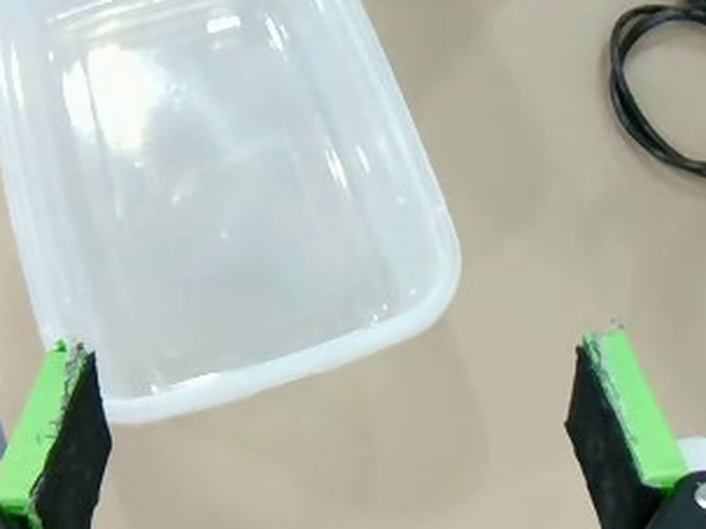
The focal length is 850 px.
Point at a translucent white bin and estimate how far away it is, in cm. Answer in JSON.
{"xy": [234, 229], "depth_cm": 52.7}
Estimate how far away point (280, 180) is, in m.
0.546
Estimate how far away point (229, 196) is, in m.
0.537
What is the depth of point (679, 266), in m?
0.542
